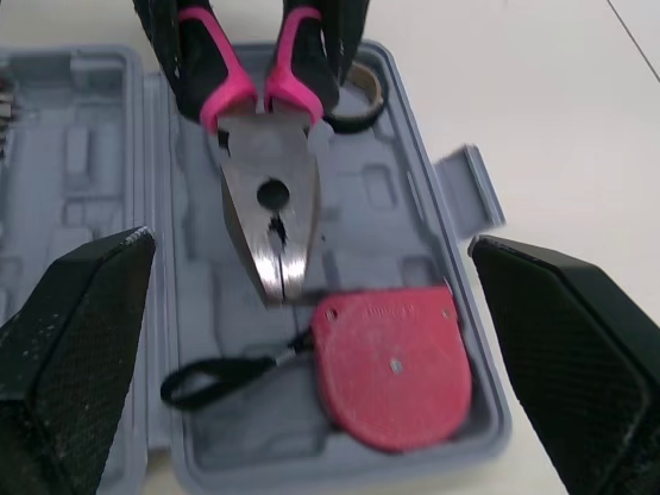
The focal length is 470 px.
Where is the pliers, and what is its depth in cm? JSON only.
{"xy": [270, 174], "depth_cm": 12.6}
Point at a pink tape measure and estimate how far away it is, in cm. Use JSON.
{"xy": [389, 349], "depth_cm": 17.0}
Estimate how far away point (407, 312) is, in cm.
17.7
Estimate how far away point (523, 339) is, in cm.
8.1
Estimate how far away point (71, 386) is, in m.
0.062
